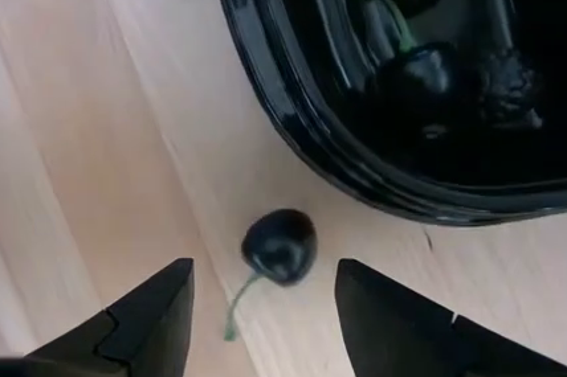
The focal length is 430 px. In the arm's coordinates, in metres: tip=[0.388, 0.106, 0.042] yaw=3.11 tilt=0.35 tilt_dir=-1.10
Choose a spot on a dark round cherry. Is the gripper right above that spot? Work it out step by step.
Dark round cherry: at (280, 242)
Where the gripper would land: (278, 254)
Gap right in the image ≈ 0.000 m
Gap up in the image ≈ 0.004 m
Image right, in the arm's axes = (cos(yaw), sin(yaw)) = (cos(3.11), sin(3.11)) = (-1.000, 0.032)
Image up, in the arm's axes = (-sin(yaw), cos(yaw)) = (-0.032, -1.000)
Move = gap right * image right + gap up * image up = 0.000 * (-1.000, 0.032) + 0.004 * (-0.032, -1.000) = (0.000, -0.004) m
Goal = tip + move = (0.388, 0.106) + (0.000, -0.004) = (0.388, 0.102) m
Distance to move = sqrt(0.000^2 + (-0.004)^2) = 0.004 m
Lined up (within 0.02 m)? 0.004 < 0.02, so yes
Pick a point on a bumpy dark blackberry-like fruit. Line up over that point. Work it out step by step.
Bumpy dark blackberry-like fruit: at (509, 91)
Where the gripper would land: (278, 254)
Gap right in the image ≈ 0.069 m
Gap up in the image ≈ 0.051 m
Image right, in the arm's axes = (cos(yaw), sin(yaw)) = (cos(3.11), sin(3.11)) = (-1.000, 0.032)
Image up, in the arm's axes = (-sin(yaw), cos(yaw)) = (-0.032, -1.000)
Move = gap right * image right + gap up * image up = 0.069 * (-1.000, 0.032) + 0.051 * (-0.032, -1.000) = (-0.071, -0.049) m
Goal = tip + move = (0.388, 0.106) + (-0.071, -0.049) = (0.317, 0.057) m
Distance to move = sqrt((-0.071)^2 + (-0.049)^2) = 0.086 m
Lined up before moving (within 0.02 m)? 0.086 >= 0.02, so no
